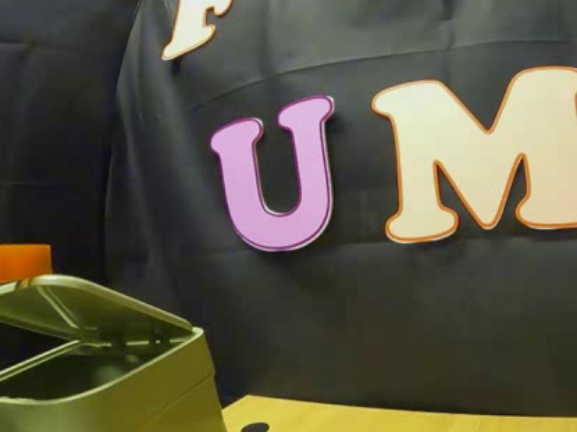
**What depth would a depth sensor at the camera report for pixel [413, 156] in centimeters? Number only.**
70.4

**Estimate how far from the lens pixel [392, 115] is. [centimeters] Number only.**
72.9

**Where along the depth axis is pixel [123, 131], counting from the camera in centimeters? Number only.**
112.1

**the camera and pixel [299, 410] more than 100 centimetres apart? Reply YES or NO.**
NO

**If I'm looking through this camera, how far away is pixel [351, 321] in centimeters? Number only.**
75.5

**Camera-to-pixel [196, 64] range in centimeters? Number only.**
101.5

